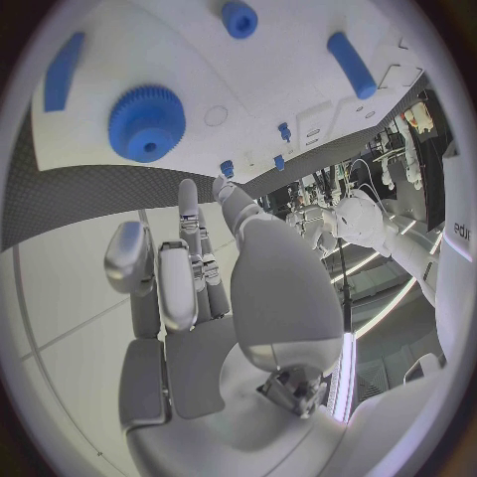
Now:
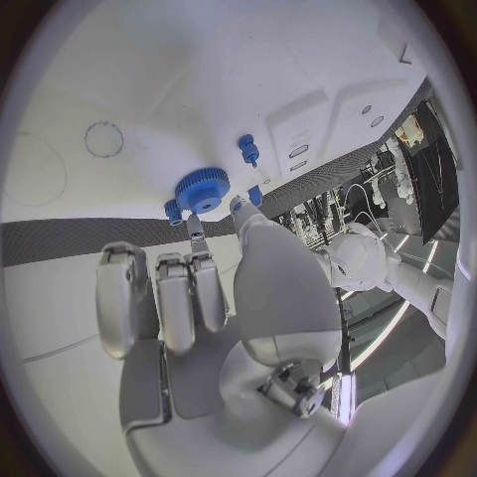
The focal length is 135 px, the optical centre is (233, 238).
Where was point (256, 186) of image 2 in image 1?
[280, 155]
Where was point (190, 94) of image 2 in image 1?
[266, 103]
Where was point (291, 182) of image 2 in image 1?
[306, 153]
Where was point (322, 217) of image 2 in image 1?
[330, 188]
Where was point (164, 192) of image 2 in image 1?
[226, 154]
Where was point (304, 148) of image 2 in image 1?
[317, 131]
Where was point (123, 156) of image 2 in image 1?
[220, 127]
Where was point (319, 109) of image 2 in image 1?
[327, 110]
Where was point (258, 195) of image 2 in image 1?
[282, 161]
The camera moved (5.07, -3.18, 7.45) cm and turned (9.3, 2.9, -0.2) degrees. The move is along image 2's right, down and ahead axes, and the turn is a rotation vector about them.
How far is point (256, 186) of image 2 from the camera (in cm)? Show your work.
Same point in image 1: (280, 155)
Lens distortion: too large to triangulate
Estimated depth ≈ 20.5 cm
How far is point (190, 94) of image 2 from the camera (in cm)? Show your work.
Same point in image 1: (266, 103)
Lens distortion: too large to triangulate
Estimated depth ≈ 5.3 cm
